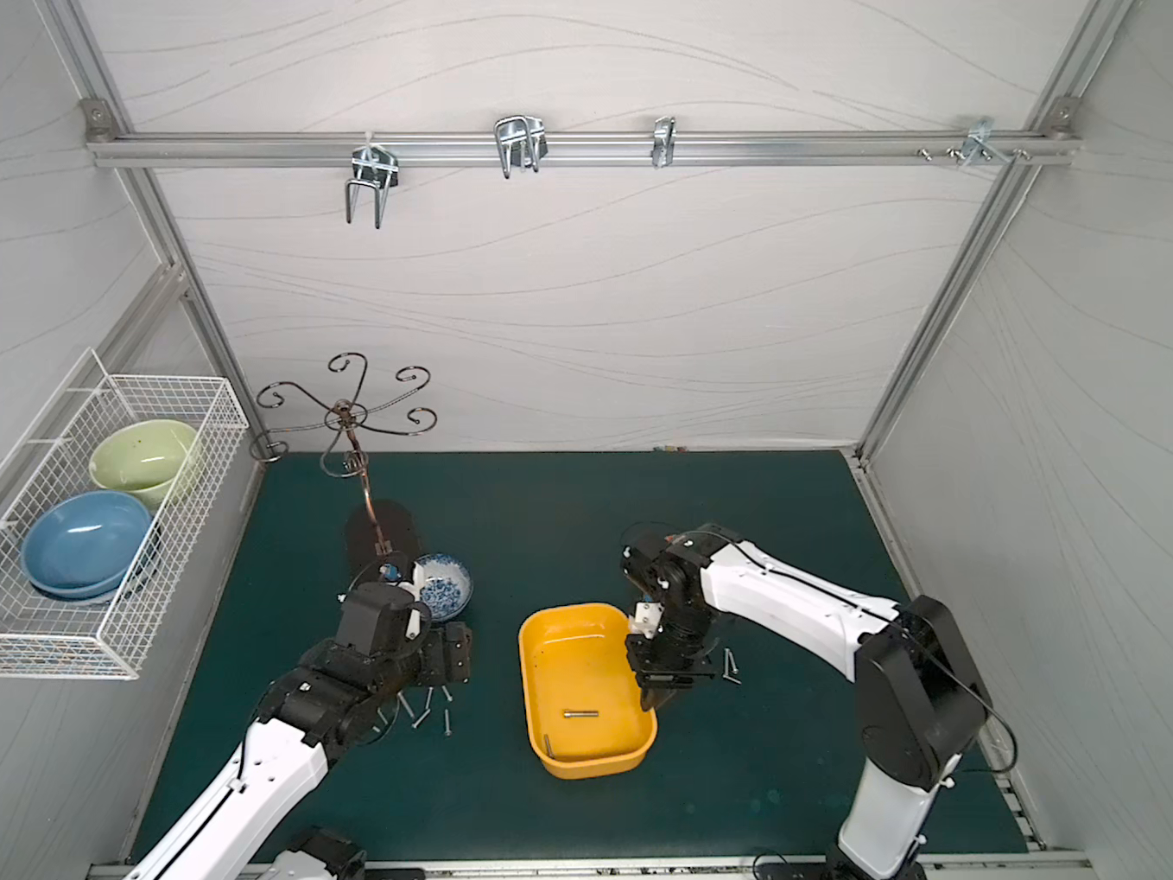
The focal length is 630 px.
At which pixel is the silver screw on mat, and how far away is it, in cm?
(427, 706), 90.9 cm
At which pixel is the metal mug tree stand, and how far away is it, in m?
(348, 453), 0.928 m
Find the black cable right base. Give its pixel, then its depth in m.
(763, 853), 0.763 m
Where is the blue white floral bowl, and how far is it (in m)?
(447, 584), 1.028 m
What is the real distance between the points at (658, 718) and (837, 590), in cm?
33.6
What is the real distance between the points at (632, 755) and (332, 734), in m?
0.39
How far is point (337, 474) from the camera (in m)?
0.75
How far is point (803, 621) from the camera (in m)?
0.55
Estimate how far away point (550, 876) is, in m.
0.78
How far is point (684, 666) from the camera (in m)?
0.76
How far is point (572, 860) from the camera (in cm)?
78.3
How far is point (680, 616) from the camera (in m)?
0.72
